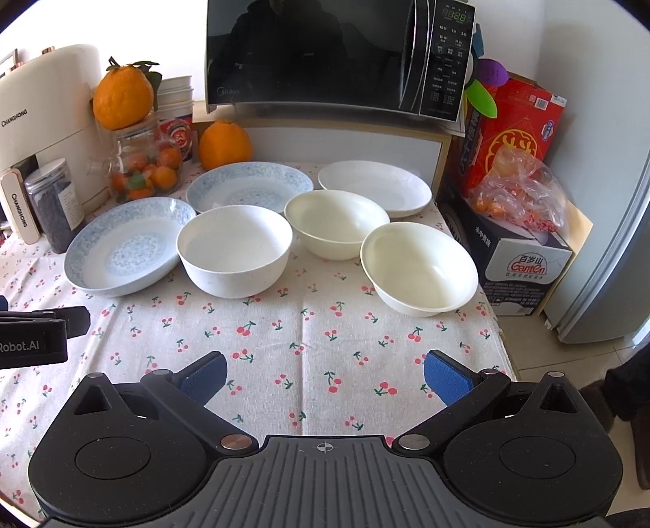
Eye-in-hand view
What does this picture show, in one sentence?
It shows a black gripper facing a kitchen table set with bowls, plates and oranges beneath a microwave.
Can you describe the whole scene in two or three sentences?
Several white and pale bowls and plates sit on a table covered with a cherry-print cloth, with oranges, a glass jar of small orange fruit and a cream-coloured appliance nearby. A black microwave is above the back of the table, and boxes with a clear plastic bag are to the right. A black robotic gripper reaches in from the bottom of the picture.
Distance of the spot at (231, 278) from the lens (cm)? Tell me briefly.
That's 23.0 centimetres.
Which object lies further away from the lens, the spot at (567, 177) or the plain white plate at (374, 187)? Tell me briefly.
Looks like the spot at (567, 177).
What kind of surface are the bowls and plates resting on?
A table with a cherry-patterned tablecloth
